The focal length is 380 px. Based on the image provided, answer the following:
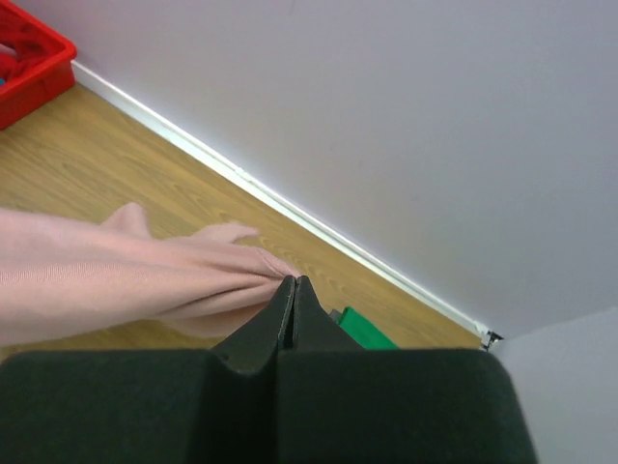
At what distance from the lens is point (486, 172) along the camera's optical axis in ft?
1.439

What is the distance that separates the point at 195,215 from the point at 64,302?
1.516ft

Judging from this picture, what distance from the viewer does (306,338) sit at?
0.086 meters

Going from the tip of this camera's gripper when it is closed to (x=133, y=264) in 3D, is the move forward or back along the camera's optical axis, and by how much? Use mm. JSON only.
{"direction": "forward", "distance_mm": 33}

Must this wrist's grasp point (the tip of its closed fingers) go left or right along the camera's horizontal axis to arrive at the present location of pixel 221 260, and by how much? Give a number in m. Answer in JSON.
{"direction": "left", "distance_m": 0.036}

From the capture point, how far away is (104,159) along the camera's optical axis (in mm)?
628

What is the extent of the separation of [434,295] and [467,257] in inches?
5.37

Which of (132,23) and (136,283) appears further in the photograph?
(132,23)

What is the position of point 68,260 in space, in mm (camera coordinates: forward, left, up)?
(184, 120, -13)

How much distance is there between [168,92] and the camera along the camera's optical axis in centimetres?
62.7

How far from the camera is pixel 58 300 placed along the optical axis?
17.4cm

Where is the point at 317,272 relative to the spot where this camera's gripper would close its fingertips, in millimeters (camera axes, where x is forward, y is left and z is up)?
(487, -15, -44)

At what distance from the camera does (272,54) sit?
1.522 ft

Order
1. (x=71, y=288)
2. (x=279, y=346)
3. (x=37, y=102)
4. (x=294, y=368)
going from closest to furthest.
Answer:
(x=294, y=368), (x=279, y=346), (x=71, y=288), (x=37, y=102)

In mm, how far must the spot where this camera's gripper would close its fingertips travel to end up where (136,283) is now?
80

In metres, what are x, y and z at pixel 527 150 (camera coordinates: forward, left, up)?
(0.393, -0.226, 0.088)

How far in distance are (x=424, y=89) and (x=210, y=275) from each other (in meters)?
0.330

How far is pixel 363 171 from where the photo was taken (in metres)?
0.537

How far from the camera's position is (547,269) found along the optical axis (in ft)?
1.638

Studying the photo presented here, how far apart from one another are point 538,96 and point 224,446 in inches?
16.04

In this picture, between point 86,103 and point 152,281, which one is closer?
point 152,281

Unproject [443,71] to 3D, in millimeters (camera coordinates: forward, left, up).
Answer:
(376, -132, 163)

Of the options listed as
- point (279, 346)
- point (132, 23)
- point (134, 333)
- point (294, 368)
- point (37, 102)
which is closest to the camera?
point (294, 368)

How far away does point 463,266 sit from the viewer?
0.581m

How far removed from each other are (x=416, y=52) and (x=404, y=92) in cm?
4.7

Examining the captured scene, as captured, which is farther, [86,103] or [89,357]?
[86,103]

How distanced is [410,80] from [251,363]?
39.8 centimetres
